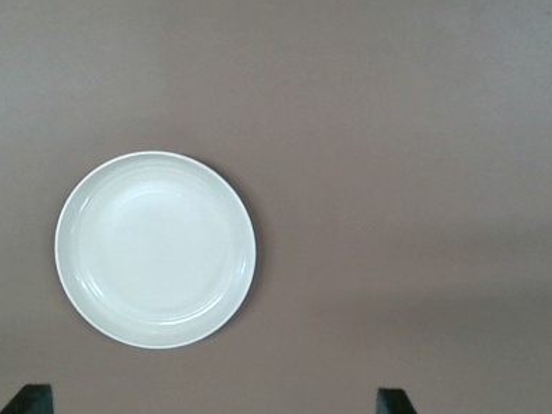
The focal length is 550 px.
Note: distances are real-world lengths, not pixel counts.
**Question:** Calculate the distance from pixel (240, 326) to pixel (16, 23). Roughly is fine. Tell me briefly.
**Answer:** Approximately 0.38 metres.

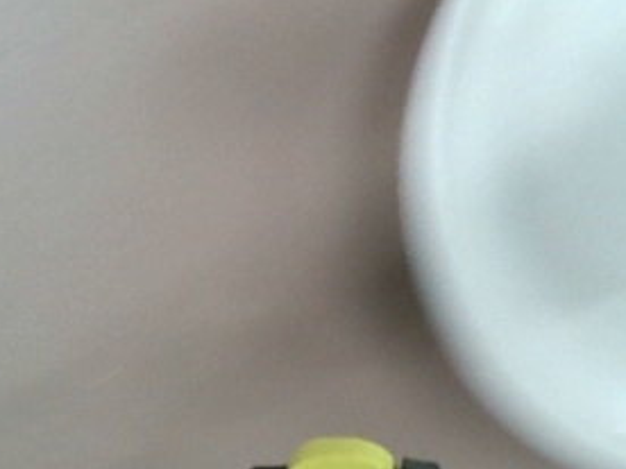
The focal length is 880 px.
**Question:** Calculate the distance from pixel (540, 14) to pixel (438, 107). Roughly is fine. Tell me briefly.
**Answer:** Approximately 0.04 metres.

